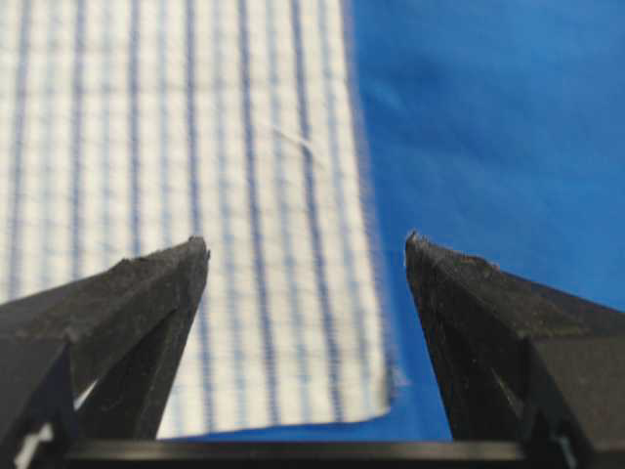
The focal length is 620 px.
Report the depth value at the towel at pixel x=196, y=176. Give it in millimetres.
294 millimetres
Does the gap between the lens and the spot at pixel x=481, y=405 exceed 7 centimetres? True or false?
true
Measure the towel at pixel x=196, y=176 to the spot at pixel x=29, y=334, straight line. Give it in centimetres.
20.4 centimetres
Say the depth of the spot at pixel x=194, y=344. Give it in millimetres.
272 millimetres
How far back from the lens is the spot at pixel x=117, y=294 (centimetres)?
11.5 centimetres
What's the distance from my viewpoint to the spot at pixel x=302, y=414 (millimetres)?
265 millimetres
